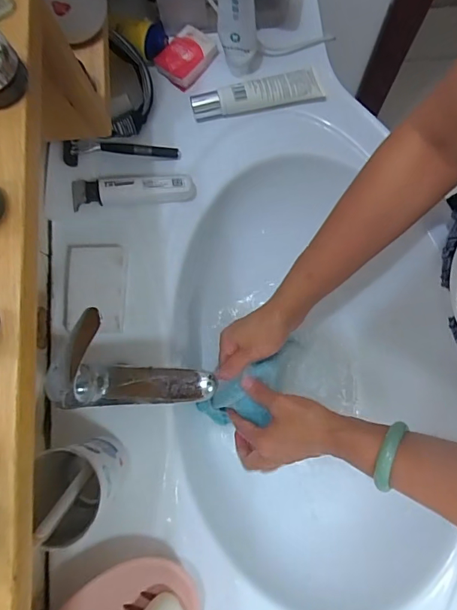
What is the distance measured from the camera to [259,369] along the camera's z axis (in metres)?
0.511

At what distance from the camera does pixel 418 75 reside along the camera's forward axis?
1627 mm

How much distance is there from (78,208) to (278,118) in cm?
29.1

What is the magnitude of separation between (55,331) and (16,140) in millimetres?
330

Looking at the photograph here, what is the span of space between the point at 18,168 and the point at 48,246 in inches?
13.39

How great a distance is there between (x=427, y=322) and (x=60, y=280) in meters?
0.473

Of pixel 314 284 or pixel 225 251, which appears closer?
pixel 314 284

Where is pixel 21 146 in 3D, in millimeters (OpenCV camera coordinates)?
(-106, -83, 223)

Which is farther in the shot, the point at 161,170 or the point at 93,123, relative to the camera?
the point at 161,170

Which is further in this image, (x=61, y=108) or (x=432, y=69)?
(x=432, y=69)

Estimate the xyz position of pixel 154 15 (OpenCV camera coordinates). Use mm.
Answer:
(-102, -398, 557)

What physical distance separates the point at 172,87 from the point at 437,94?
0.383m

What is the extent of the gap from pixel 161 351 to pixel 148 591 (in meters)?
0.236

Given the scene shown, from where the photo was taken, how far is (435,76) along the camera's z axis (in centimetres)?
160.2

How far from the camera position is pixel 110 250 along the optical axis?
518 mm

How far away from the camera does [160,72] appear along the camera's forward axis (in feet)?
1.904

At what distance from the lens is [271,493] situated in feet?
1.923

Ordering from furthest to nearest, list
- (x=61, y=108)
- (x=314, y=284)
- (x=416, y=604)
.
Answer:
(x=416, y=604)
(x=314, y=284)
(x=61, y=108)

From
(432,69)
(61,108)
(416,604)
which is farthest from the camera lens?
(432,69)

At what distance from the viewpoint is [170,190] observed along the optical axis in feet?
1.721

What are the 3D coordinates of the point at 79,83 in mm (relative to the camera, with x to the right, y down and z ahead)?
(-113, -170, 320)

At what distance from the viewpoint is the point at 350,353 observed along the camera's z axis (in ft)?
1.980

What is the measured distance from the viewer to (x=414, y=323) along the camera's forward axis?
22.46 inches
